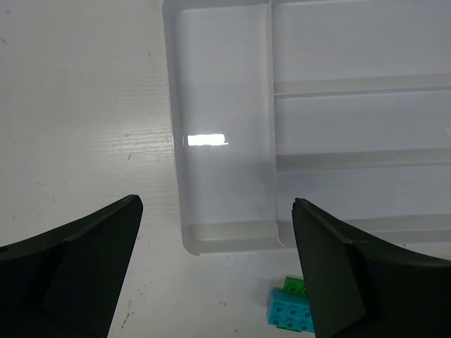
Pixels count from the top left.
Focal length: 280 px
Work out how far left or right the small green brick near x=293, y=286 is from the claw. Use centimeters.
8.6cm to the right.
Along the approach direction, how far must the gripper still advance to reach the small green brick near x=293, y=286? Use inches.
About 0.8in.
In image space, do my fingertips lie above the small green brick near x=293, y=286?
Yes.
